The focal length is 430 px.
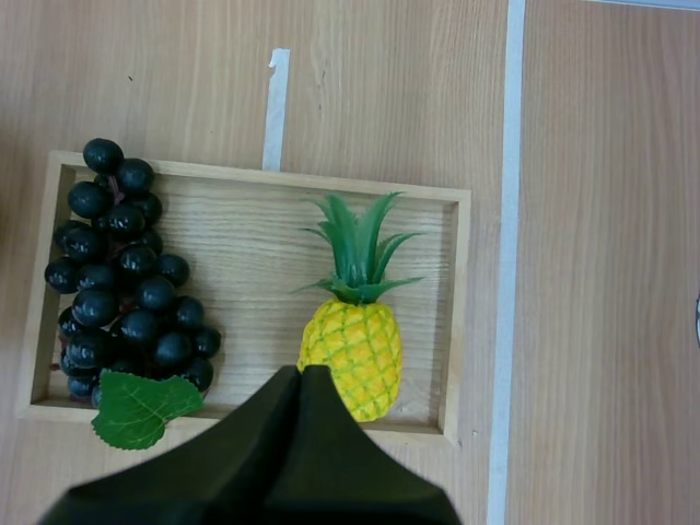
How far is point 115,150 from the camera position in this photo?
0.803 ft

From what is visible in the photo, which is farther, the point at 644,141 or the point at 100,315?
the point at 644,141

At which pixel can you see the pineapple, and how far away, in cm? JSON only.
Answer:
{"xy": [352, 352], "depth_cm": 21.8}

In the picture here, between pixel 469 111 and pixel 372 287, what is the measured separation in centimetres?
15.6

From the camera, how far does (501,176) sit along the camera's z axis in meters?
0.295

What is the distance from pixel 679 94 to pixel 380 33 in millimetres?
221

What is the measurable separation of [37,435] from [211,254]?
0.163 m

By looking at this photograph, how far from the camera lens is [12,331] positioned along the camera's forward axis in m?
0.275

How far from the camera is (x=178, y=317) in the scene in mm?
241

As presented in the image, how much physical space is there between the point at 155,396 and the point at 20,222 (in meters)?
0.161

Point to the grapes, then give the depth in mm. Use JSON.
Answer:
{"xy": [126, 296], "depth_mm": 236}

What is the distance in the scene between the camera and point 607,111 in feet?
0.986

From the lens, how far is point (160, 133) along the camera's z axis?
11.28 inches

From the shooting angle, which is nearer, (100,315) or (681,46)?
(100,315)

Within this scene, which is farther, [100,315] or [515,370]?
[515,370]

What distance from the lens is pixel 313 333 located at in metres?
0.230

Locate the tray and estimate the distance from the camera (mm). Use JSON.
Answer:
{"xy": [454, 307], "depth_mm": 264}

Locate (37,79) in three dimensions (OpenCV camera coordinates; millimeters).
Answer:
(-214, -127, 285)

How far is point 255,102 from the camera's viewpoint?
291 millimetres

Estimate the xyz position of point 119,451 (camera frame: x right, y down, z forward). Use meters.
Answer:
(-0.151, 0.120, 0.272)
